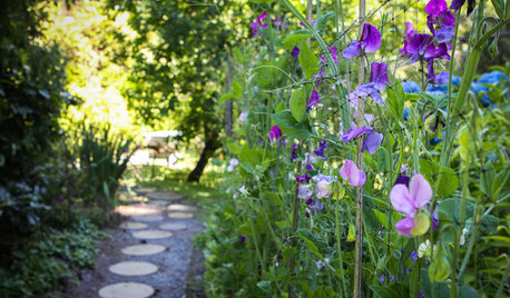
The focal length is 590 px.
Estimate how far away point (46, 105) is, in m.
4.022
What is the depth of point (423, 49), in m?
2.151
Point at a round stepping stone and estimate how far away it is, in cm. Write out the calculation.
Pixel: (134, 268)
Edges: (109, 268), (157, 268)
Size in pixels = 157 - 109 = 48 px
Physical size ≈ 35.8 cm
Depth = focal length × physical size / size in pixels = 590 × 35.8 / 48 = 440.0 cm
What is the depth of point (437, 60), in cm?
217.2
